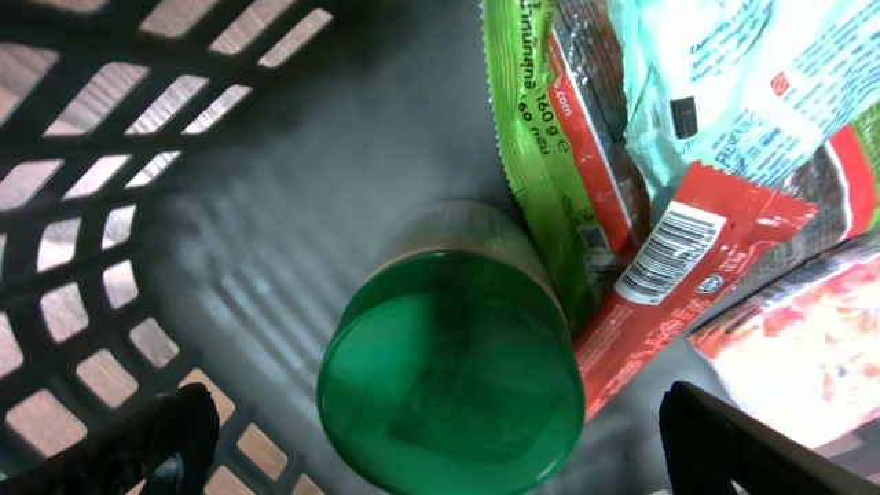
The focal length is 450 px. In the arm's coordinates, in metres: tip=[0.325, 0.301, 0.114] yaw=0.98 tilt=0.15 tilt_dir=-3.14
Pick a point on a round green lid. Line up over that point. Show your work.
Round green lid: at (450, 389)
Where the gripper would land: (440, 383)
Gap right in the image ≈ 0.003 m
Gap up in the image ≈ -0.002 m
Image right, in the arm's axes = (cos(yaw), sin(yaw)) = (cos(0.98), sin(0.98)) = (0.557, 0.830)
Image up, in the arm's axes = (-sin(yaw), cos(yaw)) = (-0.830, 0.557)
Move = gap right * image right + gap up * image up = 0.003 * (0.557, 0.830) + (-0.002) * (-0.830, 0.557) = (0.003, 0.001) m
Target = tip + move = (0.325, 0.301) + (0.003, 0.001) = (0.328, 0.302) m
Distance to move = sqrt(0.003^2 + 0.001^2) = 0.003 m
Lined up to begin with (within 0.02 m)? 0.003 < 0.02, so yes
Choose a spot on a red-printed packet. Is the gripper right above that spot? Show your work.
Red-printed packet: at (729, 219)
Where the gripper would land: (440, 383)
Gap right in the image ≈ 0.070 m
Gap up in the image ≈ 0.034 m
Image right, in the arm's axes = (cos(yaw), sin(yaw)) = (cos(0.98), sin(0.98)) = (0.557, 0.830)
Image up, in the arm's axes = (-sin(yaw), cos(yaw)) = (-0.830, 0.557)
Move = gap right * image right + gap up * image up = 0.070 * (0.557, 0.830) + 0.034 * (-0.830, 0.557) = (0.011, 0.077) m
Target = tip + move = (0.325, 0.301) + (0.011, 0.077) = (0.336, 0.378) m
Distance to move = sqrt(0.011^2 + 0.077^2) = 0.078 m
Lined up (within 0.02 m)? 0.078 >= 0.02, so no
